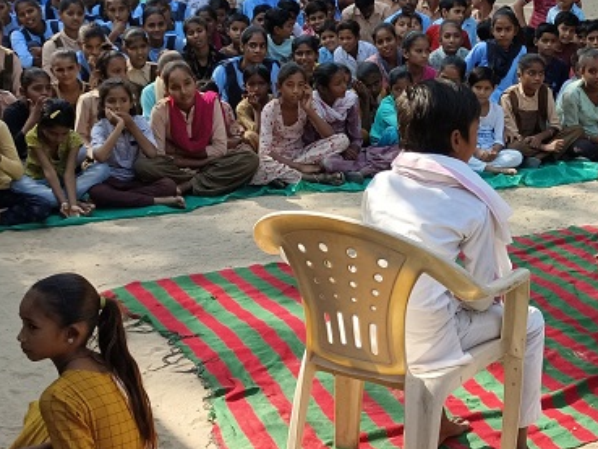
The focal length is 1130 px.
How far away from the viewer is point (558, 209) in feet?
20.1

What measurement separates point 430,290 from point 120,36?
5841mm

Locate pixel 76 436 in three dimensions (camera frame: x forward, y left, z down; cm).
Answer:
(282, 52, 50)

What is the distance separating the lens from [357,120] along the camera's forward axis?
6.80 m

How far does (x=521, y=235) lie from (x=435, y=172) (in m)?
2.81

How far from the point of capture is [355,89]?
7.23m

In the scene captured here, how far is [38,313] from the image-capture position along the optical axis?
111 inches

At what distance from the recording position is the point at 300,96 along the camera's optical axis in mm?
6599

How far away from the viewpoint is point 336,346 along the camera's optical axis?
9.93 feet

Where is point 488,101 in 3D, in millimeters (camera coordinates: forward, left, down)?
(6935, -1176, -766)

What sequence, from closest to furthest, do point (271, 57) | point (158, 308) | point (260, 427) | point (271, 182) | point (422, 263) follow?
point (422, 263)
point (260, 427)
point (158, 308)
point (271, 182)
point (271, 57)

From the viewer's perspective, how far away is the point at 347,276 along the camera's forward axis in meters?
2.86

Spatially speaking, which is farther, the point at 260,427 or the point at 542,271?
the point at 542,271

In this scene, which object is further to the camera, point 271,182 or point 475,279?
point 271,182

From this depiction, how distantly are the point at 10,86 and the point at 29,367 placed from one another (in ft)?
11.9

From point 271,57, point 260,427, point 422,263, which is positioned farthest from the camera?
point 271,57

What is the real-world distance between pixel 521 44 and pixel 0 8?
362 cm

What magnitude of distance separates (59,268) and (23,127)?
1.69 metres

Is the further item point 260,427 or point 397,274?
point 260,427

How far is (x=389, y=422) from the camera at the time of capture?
370 cm

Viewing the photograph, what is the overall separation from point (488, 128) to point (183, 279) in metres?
2.70

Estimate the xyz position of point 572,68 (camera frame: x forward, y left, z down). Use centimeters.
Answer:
(762, -189, -107)

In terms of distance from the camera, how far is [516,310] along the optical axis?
3.02 metres
